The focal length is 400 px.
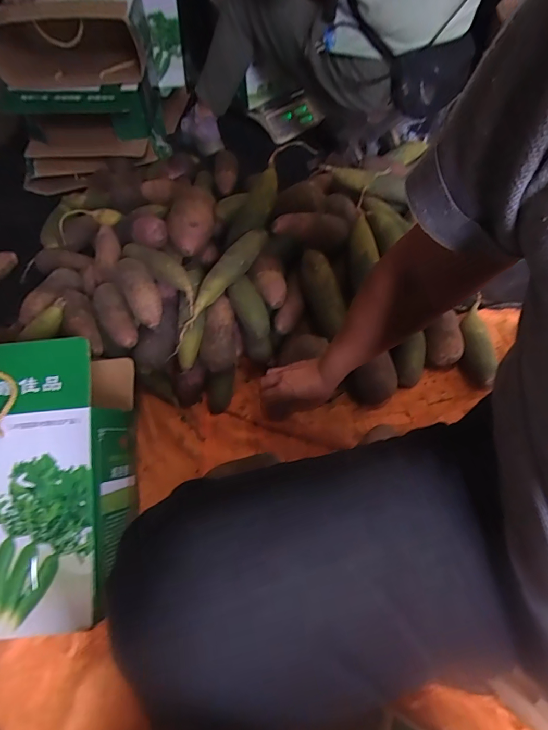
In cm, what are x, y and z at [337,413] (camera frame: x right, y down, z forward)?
(12.2, 9.3, 77.0)

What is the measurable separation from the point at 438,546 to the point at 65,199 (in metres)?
1.185

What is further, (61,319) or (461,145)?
(61,319)

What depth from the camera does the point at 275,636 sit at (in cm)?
21.9

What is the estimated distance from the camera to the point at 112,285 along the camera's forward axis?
2.478ft

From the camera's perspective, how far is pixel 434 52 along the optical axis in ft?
2.979

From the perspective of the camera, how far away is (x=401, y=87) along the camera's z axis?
0.900 meters

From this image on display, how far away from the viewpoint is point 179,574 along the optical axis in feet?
0.707

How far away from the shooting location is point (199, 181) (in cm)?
120.1

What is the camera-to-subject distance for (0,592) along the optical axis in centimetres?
46.9

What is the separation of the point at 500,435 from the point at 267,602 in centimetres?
21.2

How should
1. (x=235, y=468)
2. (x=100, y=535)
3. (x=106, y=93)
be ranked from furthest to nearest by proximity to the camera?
(x=106, y=93) → (x=235, y=468) → (x=100, y=535)

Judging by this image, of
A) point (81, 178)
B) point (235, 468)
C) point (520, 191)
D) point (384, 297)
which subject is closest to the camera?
point (520, 191)

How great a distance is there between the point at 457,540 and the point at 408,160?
3.829 feet

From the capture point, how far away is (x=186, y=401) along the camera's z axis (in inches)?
32.21

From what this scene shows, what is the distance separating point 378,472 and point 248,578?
5.46 inches

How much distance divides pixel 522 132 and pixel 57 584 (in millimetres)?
594

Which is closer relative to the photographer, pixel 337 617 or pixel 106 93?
pixel 337 617

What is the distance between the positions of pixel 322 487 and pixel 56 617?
396 mm

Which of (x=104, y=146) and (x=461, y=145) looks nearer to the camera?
(x=461, y=145)

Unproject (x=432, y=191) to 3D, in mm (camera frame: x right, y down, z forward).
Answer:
(100, -109, 253)

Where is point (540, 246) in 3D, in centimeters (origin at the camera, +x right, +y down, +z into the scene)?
(13.3, -5.9, 20.0)

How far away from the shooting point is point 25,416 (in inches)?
19.68
